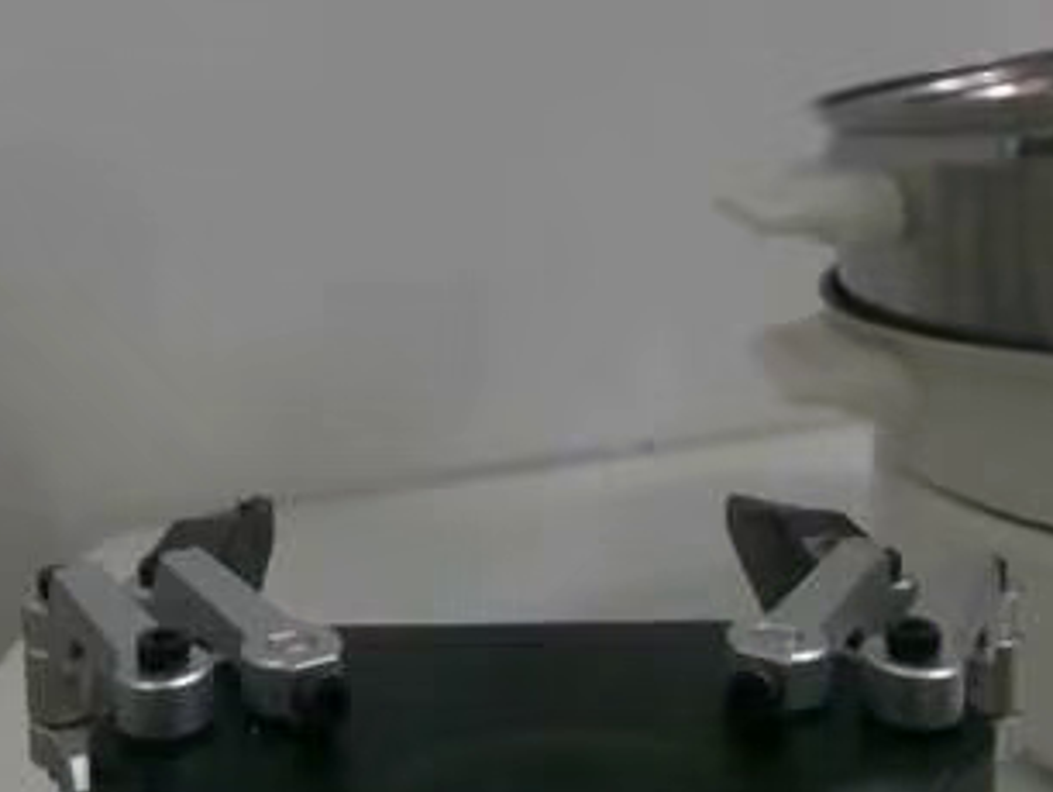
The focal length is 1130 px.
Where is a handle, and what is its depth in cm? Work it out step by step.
Location: (841, 208)
Endpoints: (721, 198), (906, 213)
Size in pixels = √((906 − 721)² + (213 − 198)²) = 186 px
Actual size ≈ 6.4 cm
Distance from the camera = focal length × actual size / size in pixels = 1130 × 6.4 / 186 = 38.9 cm
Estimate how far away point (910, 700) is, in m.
0.148
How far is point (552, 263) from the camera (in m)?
0.711
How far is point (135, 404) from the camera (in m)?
0.729
